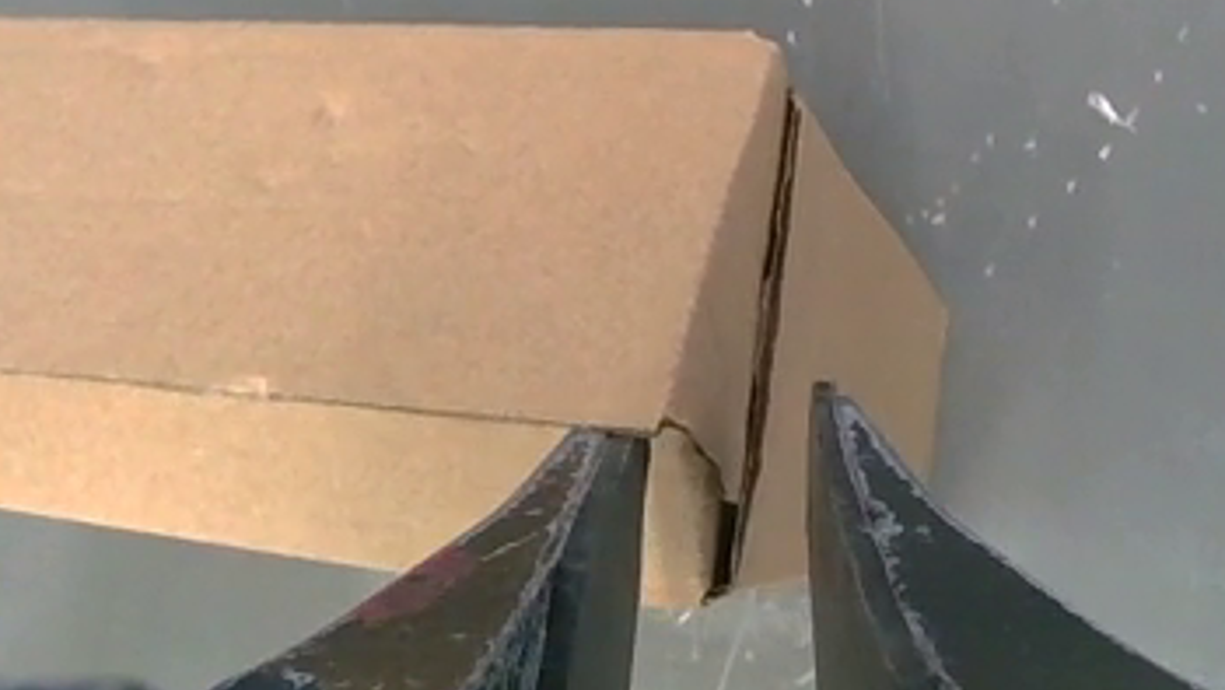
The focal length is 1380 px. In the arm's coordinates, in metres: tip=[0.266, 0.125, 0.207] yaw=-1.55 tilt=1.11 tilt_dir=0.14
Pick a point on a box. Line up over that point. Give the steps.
Box: at (236, 285)
Where the gripper would land: (725, 422)
Gap right in the image ~ -0.056 m
Gap up in the image ~ 0.015 m
Image right, in the arm's axes = (cos(yaw), sin(yaw)) = (cos(-1.55), sin(-1.55)) = (0.021, -1.000)
Image up, in the arm's axes = (-sin(yaw), cos(yaw)) = (1.000, 0.021)
Move = gap right * image right + gap up * image up = -0.056 * (0.021, -1.000) + 0.015 * (1.000, 0.021) = (0.014, 0.056) m
New position = tip + move = (0.266, 0.125) + (0.014, 0.056) = (0.280, 0.181) m
Distance to move = sqrt(0.014**2 + 0.056**2) = 0.058 m
Already lined up (within 0.02 m)? 0.058 >= 0.02, so no
